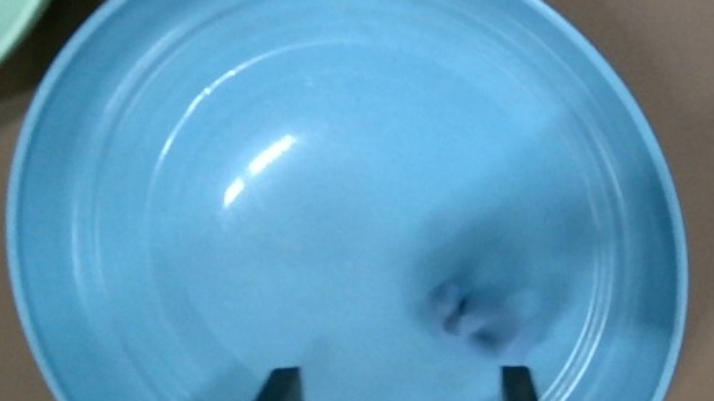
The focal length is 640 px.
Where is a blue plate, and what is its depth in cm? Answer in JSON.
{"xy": [325, 149], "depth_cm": 19.3}
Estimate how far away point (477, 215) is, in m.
0.189
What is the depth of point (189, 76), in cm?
18.6
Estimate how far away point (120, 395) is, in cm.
20.1
